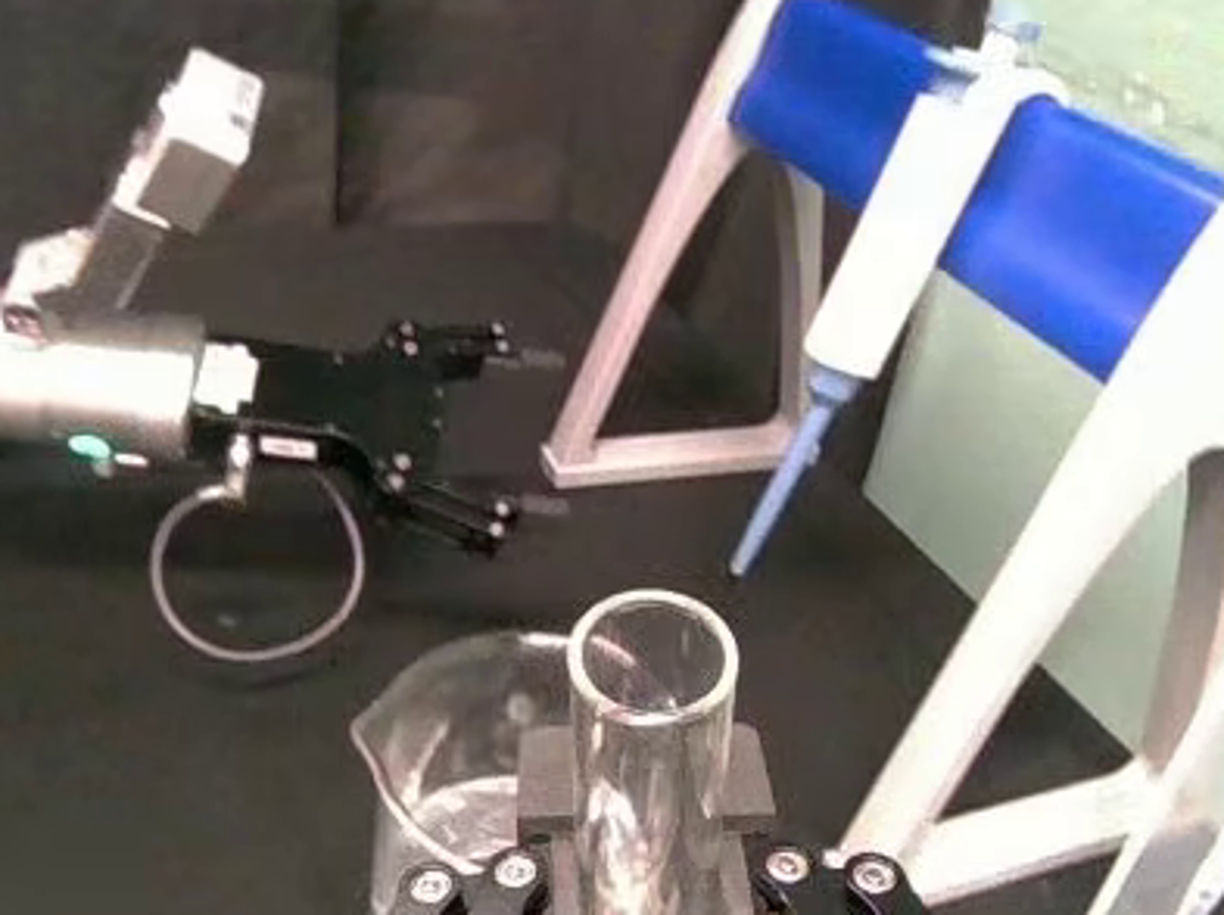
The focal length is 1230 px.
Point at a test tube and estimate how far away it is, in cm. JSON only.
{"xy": [649, 652], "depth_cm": 14.0}
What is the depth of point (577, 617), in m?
0.565
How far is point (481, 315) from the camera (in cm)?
81.7
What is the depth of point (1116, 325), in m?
0.378
